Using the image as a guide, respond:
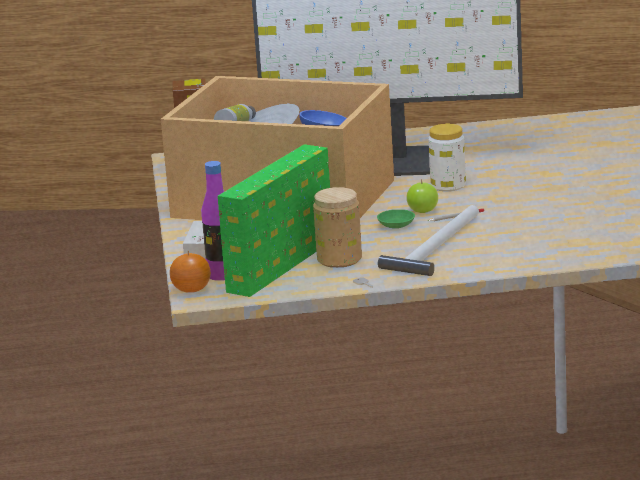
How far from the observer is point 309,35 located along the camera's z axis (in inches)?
173.57

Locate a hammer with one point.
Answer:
[427, 247]

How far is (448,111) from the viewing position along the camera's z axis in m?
6.773

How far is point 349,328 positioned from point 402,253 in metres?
1.989

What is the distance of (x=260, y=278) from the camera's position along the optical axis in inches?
152.89

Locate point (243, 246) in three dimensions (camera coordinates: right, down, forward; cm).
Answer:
(-14.4, 1.2, 382.5)

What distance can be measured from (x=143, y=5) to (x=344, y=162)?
2.816 meters

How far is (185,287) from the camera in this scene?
387.0cm

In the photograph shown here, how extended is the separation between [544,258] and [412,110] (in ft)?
9.454

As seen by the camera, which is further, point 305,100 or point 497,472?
point 497,472

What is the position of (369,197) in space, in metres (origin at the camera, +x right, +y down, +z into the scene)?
(0.104, -0.089, 4.257)

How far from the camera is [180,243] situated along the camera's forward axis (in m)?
4.143

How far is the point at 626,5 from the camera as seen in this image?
6.564 meters

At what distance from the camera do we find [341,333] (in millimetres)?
5961

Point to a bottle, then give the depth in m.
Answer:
(236, 113), 4.256 m

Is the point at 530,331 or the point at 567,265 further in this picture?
the point at 530,331

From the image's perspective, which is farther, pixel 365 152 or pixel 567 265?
pixel 365 152

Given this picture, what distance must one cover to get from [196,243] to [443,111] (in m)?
2.839

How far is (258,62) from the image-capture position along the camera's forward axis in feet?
14.563
